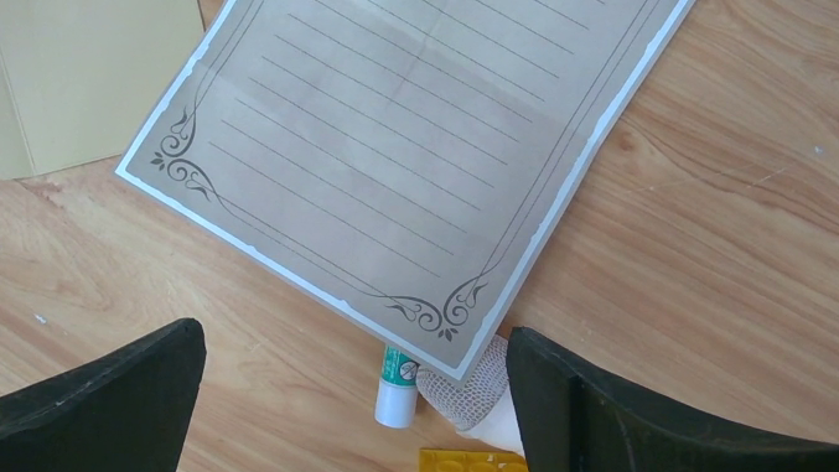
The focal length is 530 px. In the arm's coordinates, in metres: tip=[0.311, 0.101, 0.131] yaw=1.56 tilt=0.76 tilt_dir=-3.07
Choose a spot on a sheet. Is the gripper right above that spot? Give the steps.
Sheet: pixel (388, 110)
Going straight down, the gripper lands at: (378, 289)
Error right in the image ≈ 0.002 m
Error up in the image ≈ 0.080 m
Image right, in the arm's axes = (cos(yaw), sin(yaw)) = (cos(1.56), sin(1.56)) = (0.011, 1.000)
Image up, in the arm's axes = (-sin(yaw), cos(yaw)) = (-1.000, 0.011)
Move = error right × image right + error up × image up = 0.002 × (0.011, 1.000) + 0.080 × (-1.000, 0.011) = (-0.080, 0.003) m
Target = tip + move = (0.311, 0.101) + (-0.080, 0.003) = (0.231, 0.104) m
Distance to move = √((-0.080)² + 0.003²) = 0.080 m
Lined up (within 0.02 m)? 0.080 ≥ 0.02, so no
